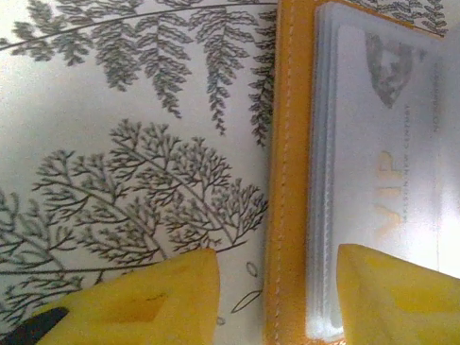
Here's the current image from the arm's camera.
For the orange card holder located at x=290, y=158 to get to the white card marked VIP located at x=389, y=139, it must be dragged across the image to the right.
Gripper direction (vertical, image) to get away from the white card marked VIP located at x=389, y=139: down.
